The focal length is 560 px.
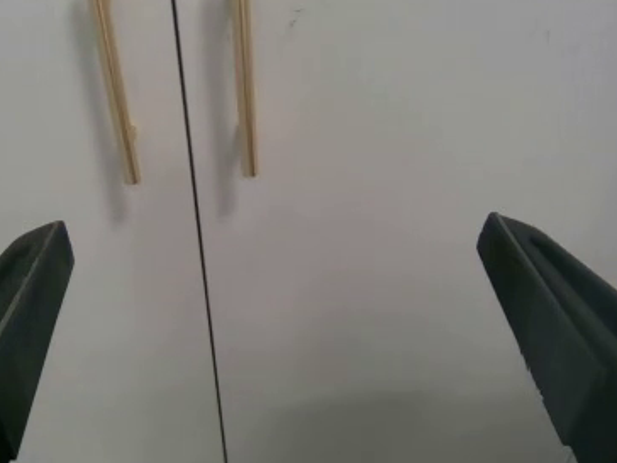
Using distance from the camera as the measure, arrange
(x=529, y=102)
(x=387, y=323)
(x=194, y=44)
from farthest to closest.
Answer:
(x=387, y=323), (x=529, y=102), (x=194, y=44)

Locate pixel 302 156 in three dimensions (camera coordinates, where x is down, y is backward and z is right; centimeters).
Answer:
(-5.4, -40.9, -0.6)

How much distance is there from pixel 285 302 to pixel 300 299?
1.4cm

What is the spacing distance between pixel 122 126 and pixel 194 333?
211 millimetres

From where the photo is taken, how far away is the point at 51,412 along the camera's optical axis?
504 millimetres

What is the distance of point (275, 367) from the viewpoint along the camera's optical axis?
528mm

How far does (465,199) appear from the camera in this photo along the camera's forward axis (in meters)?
0.461

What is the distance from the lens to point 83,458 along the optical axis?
554mm

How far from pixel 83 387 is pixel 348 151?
326 millimetres

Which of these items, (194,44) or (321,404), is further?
(321,404)

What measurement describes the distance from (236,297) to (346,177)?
14.0 cm

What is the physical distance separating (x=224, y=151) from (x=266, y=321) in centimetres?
17.1

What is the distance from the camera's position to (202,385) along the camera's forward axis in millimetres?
525

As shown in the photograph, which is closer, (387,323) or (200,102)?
(200,102)

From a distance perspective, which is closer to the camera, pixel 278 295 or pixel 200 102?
pixel 200 102

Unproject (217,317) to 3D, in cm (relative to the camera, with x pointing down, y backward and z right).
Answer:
(7.6, -47.9, -8.1)

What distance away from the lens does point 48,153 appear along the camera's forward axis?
0.364m

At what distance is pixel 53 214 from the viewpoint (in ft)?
1.278

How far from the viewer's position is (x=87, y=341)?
465mm

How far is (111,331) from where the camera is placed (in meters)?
0.463

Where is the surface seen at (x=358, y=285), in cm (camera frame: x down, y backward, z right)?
(4.8, -49.0, 4.2)

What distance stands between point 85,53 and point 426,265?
0.318 meters

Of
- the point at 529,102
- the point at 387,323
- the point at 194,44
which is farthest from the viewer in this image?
the point at 387,323
